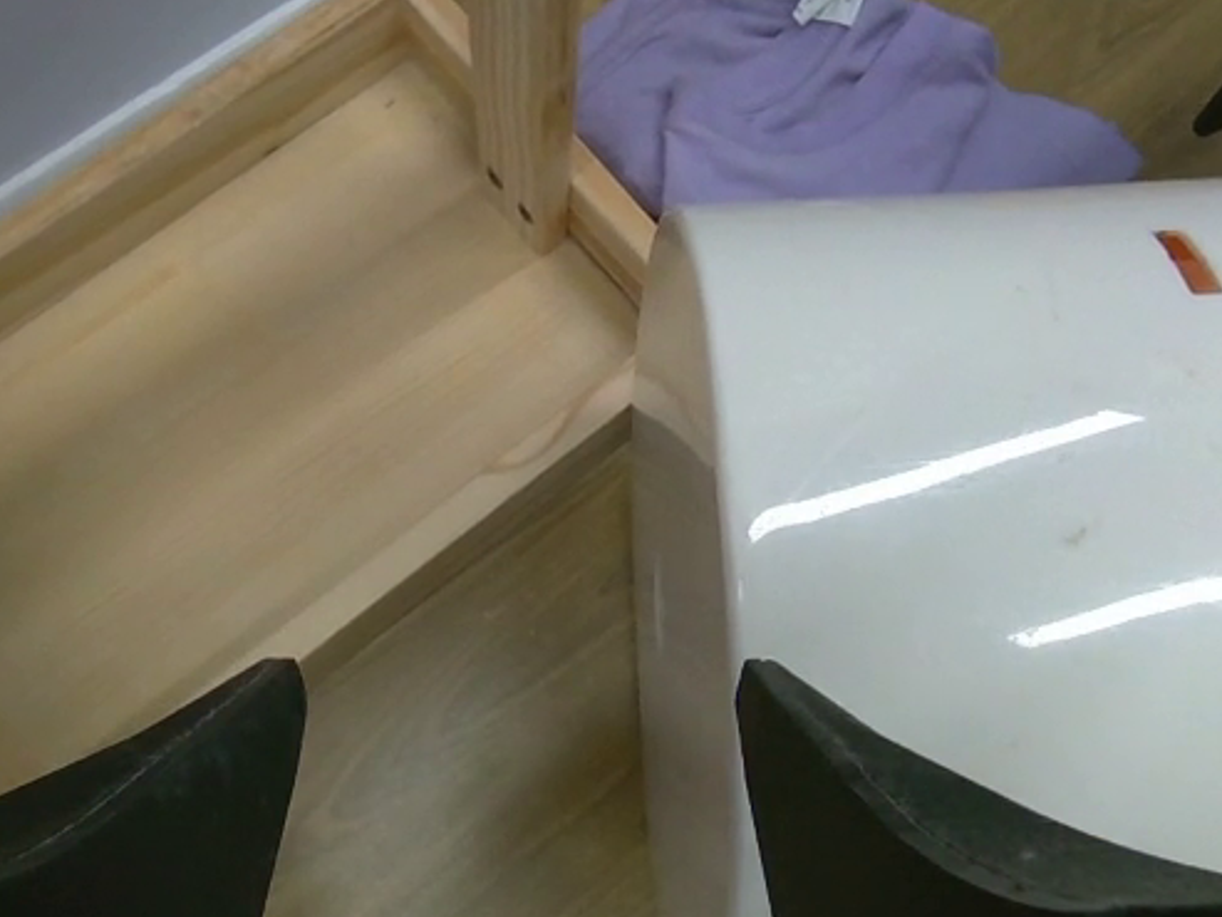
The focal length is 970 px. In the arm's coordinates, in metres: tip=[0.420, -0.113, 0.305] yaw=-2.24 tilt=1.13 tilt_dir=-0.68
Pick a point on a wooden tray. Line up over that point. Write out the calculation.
Wooden tray: pixel (209, 412)
Going straight down, the gripper lands at: (544, 766)
Error right in the image ~ -0.154 m
Error up in the image ~ 0.160 m
Image right, in the arm's axes = (cos(yaw), sin(yaw)) = (cos(-2.24), sin(-2.24)) = (-0.620, -0.784)
Image up, in the arm's axes = (-sin(yaw), cos(yaw)) = (0.784, -0.620)
Move = error right * image right + error up * image up = -0.154 * (-0.620, -0.784) + 0.160 * (0.784, -0.620) = (0.221, 0.022) m
Target = tip + move = (0.420, -0.113) + (0.221, 0.022) = (0.641, -0.091) m
Distance to move = sqrt(0.221**2 + 0.022**2) = 0.222 m
Lined up before the move (within 0.02 m)? 0.222 >= 0.02, so no
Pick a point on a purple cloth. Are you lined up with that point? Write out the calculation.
Purple cloth: pixel (715, 100)
Going straight down, the gripper lands at: (544, 766)
Error right in the image ~ 0.082 m
Error up in the image ~ 0.301 m
Image right, in the arm's axes = (cos(yaw), sin(yaw)) = (cos(-2.24), sin(-2.24)) = (-0.620, -0.784)
Image up, in the arm's axes = (-sin(yaw), cos(yaw)) = (0.784, -0.620)
Move = error right * image right + error up * image up = 0.082 * (-0.620, -0.784) + 0.301 * (0.784, -0.620) = (0.185, -0.251) m
Target = tip + move = (0.420, -0.113) + (0.185, -0.251) = (0.605, -0.364) m
Distance to move = sqrt(0.185**2 + (-0.251)**2) = 0.312 m
Lined up (within 0.02 m)? 0.312 >= 0.02, so no
